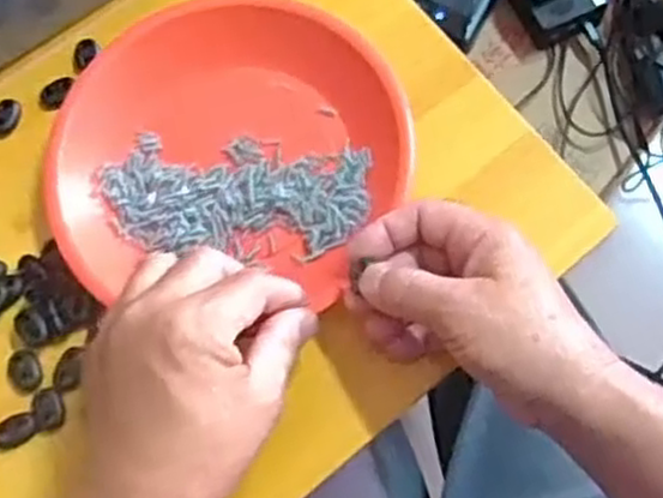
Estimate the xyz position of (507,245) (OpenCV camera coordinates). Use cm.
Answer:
(8.4, -0.2, 40.4)

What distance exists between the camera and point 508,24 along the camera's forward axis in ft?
2.616

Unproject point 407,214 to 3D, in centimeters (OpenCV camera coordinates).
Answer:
(3.9, -1.8, 43.3)

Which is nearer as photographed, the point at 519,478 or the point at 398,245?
the point at 398,245

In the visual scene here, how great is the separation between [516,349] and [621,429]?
2.16 inches

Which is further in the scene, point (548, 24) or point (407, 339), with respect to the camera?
point (548, 24)

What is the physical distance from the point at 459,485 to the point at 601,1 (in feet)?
1.489

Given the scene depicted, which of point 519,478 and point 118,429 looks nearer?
point 118,429

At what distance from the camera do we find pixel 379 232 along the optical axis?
0.436 metres

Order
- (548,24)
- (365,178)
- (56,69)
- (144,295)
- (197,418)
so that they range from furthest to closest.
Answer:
(548,24)
(56,69)
(365,178)
(144,295)
(197,418)

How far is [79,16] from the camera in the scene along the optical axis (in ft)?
1.760

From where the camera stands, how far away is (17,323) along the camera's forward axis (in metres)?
0.488

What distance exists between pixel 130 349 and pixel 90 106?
0.175 m

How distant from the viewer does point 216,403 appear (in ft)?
1.219

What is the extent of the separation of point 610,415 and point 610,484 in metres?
0.039

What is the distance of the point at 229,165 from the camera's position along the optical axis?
49.6 cm

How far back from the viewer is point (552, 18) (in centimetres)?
75.0

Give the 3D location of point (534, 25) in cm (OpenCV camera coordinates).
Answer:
(19.3, -21.3, 78.6)

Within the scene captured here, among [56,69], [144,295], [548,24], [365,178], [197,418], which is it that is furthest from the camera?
[548,24]

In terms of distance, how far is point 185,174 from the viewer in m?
0.496

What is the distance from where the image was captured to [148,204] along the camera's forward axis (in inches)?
19.50

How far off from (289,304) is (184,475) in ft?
0.314

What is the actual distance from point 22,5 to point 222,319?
24.9cm
